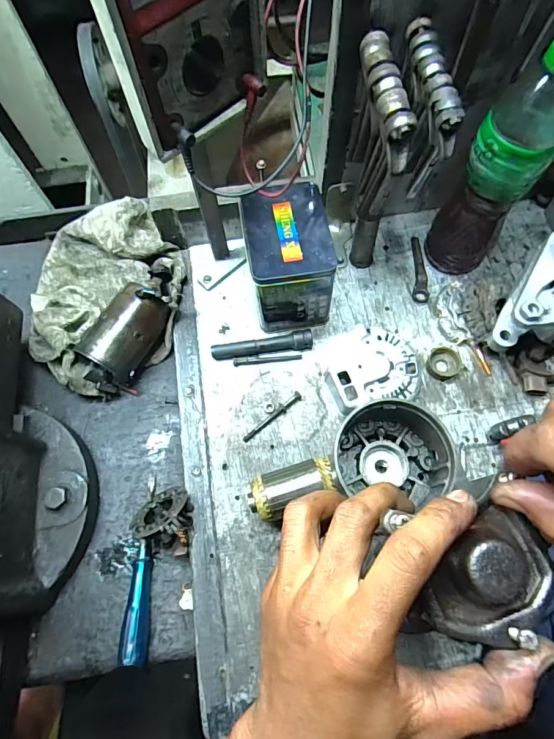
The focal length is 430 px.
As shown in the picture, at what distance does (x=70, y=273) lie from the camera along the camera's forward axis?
0.622 meters

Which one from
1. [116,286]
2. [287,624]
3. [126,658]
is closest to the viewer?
[287,624]

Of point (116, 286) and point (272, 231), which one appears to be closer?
point (272, 231)

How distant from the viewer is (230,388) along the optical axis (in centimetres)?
53.6

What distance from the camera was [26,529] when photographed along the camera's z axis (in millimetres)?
455

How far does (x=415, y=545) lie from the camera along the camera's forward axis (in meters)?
0.180

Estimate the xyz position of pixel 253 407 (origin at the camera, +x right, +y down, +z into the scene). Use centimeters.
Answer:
(-2.9, 4.7, 52.6)

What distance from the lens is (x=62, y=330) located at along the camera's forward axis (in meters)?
0.529

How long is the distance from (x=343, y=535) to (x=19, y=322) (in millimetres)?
521

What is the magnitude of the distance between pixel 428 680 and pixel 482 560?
0.061 meters

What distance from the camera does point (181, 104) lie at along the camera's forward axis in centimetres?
33.5

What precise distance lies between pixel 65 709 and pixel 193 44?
1.526m

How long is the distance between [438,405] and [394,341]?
9.4 centimetres

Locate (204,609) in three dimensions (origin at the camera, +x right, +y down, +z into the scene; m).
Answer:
(-0.077, 0.255, 0.451)

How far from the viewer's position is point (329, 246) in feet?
1.505

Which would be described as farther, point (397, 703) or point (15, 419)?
point (15, 419)

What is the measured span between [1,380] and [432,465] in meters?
0.471

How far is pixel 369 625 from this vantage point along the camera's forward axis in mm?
174

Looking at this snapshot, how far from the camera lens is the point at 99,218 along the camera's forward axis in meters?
0.588

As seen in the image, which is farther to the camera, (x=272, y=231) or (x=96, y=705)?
(x=96, y=705)

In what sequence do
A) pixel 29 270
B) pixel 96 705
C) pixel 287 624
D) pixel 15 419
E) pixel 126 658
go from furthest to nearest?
pixel 96 705 > pixel 29 270 > pixel 15 419 > pixel 126 658 > pixel 287 624

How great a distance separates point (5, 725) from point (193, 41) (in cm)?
62.9

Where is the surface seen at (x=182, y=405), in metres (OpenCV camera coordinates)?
(-0.119, 0.046, 0.536)
